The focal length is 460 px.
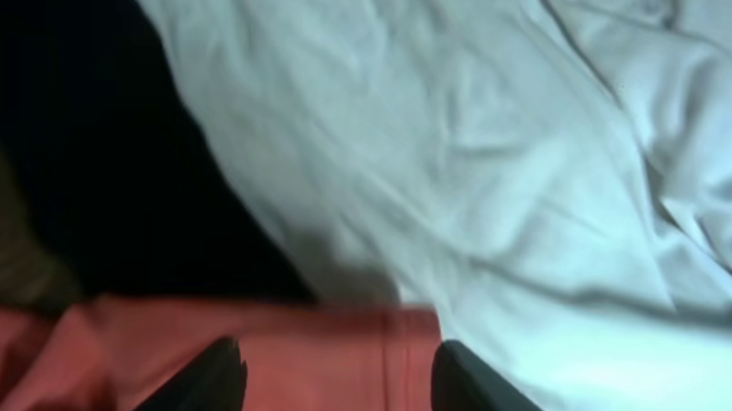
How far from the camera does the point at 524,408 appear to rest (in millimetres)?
66

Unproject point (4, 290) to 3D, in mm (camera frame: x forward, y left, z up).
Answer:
(174, 146, -34)

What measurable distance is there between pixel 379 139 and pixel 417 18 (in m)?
0.035

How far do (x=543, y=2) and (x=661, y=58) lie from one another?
0.039m

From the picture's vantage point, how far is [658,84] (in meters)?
0.139

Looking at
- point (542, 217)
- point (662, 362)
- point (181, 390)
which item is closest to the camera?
point (181, 390)

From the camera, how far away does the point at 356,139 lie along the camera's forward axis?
5.35 inches

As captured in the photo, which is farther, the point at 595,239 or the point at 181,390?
the point at 595,239

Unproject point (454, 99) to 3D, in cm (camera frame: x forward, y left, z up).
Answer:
(13.2, -2.5, 3.0)

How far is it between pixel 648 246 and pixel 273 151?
5.08 inches

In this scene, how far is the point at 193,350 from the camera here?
15.1 cm

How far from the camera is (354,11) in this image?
0.128 meters

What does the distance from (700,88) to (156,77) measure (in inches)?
6.64

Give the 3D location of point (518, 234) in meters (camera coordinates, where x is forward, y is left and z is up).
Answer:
(0.146, -0.047, -0.009)

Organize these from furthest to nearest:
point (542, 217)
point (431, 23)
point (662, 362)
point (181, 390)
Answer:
point (662, 362) > point (542, 217) > point (431, 23) > point (181, 390)

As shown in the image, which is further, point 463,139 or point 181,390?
point 463,139

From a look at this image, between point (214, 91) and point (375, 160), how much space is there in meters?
0.053

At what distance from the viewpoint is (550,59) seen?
130 mm

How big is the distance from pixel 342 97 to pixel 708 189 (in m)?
0.123

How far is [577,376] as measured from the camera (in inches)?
6.29

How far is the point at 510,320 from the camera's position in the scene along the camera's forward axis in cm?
15.0

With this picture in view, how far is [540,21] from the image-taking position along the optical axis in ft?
0.428
